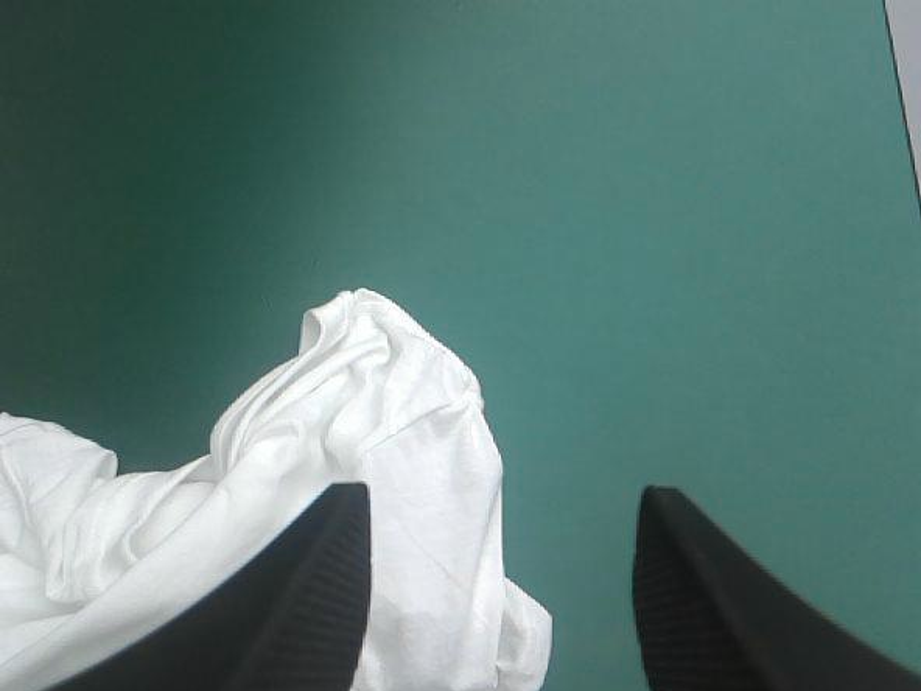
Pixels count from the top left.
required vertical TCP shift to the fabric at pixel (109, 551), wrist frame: down: 160 mm
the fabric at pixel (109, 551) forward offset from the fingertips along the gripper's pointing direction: 216 mm
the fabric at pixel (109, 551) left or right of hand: left
